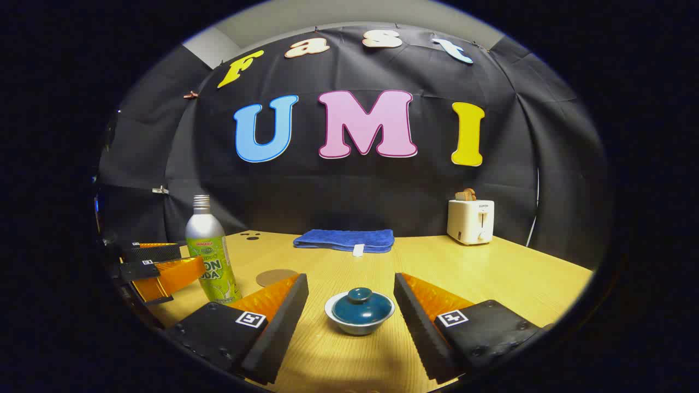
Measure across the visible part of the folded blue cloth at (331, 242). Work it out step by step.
Real size ≈ 36.6 cm
Endpoints: (293, 242), (394, 242)
Size in the image = 394 − 293 = 101 px
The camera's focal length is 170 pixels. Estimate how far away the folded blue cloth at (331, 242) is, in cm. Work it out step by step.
Depth = focal length × real size / size in the image = 170 × 36.6 / 101 = 61.6 cm
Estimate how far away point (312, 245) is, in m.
0.60
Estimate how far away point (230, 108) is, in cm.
62.3
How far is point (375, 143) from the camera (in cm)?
63.1
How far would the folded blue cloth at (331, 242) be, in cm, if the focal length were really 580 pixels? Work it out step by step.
Depth = focal length × real size / size in the image = 580 × 36.6 / 101 = 210.2 cm
